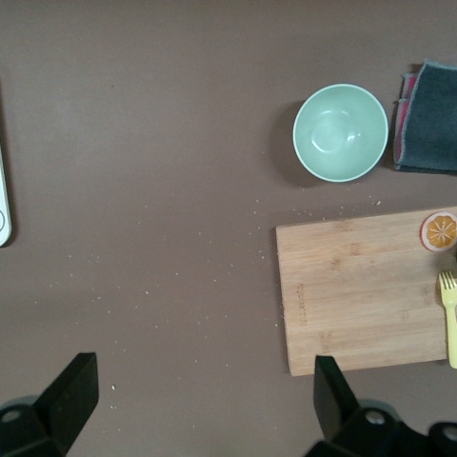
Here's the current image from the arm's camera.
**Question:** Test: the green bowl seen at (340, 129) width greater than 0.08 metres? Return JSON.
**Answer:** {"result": true}

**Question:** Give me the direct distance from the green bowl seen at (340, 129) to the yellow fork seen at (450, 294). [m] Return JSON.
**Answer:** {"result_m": 0.289}

